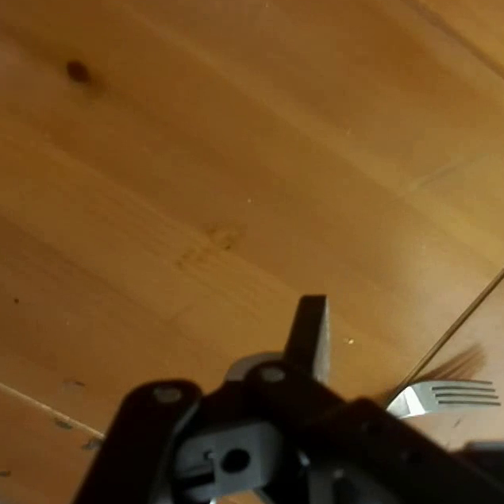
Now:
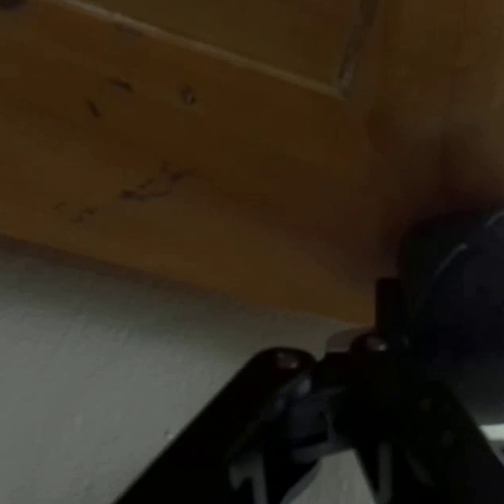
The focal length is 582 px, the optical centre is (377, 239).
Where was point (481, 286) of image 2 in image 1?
out of view
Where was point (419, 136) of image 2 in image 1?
out of view
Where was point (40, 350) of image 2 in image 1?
out of view
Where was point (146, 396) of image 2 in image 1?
out of view
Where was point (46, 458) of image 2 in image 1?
out of view
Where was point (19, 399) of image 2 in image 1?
out of view
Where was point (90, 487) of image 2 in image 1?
out of view
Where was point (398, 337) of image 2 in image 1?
on the gripper
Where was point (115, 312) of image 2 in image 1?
out of view
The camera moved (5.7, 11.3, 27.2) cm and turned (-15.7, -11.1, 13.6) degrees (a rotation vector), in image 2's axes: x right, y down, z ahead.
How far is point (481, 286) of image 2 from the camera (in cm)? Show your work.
Same point in image 1: out of view, so can't triangulate
Estimated depth ≈ 13.8 cm
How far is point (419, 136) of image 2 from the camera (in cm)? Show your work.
Same point in image 1: out of view, so can't triangulate
Estimated depth ≈ 15.5 cm
